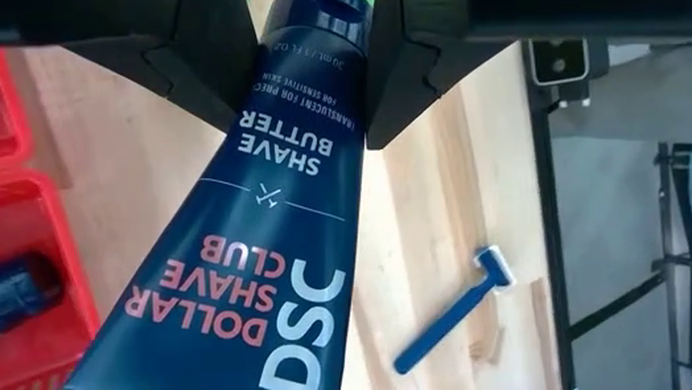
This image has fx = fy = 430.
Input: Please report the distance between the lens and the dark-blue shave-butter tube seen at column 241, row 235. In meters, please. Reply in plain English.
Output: Relative to the camera, the dark-blue shave-butter tube seen at column 241, row 235 sits at a depth of 0.074 meters.
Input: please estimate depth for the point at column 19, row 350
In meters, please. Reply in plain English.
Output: The point at column 19, row 350 sits 0.210 meters from the camera.
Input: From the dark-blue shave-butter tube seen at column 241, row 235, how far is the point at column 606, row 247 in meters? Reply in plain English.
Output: The straight-line distance between the dark-blue shave-butter tube seen at column 241, row 235 and the point at column 606, row 247 is 2.054 meters.
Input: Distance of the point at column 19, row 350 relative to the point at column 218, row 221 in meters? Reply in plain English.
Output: Taking depth into account, the point at column 218, row 221 and the point at column 19, row 350 are 0.207 meters apart.
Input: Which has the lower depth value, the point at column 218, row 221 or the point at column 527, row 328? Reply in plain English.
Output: Weighing the point at column 218, row 221 against the point at column 527, row 328 for camera distance, the nearer is the point at column 218, row 221.
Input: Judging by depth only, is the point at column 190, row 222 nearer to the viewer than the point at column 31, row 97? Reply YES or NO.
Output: YES
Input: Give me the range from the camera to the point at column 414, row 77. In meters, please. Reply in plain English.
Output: In camera coordinates, the point at column 414, row 77 has a depth of 0.070 meters.
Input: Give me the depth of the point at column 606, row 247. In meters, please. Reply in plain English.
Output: The estimated depth of the point at column 606, row 247 from the camera is 1.785 meters.
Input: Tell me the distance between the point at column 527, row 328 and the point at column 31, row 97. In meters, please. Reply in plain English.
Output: As the crow flies, the point at column 527, row 328 to the point at column 31, row 97 is 0.387 meters.
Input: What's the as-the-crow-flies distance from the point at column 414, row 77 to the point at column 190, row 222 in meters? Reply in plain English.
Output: Between the point at column 414, row 77 and the point at column 190, row 222, the distance is 0.045 meters.
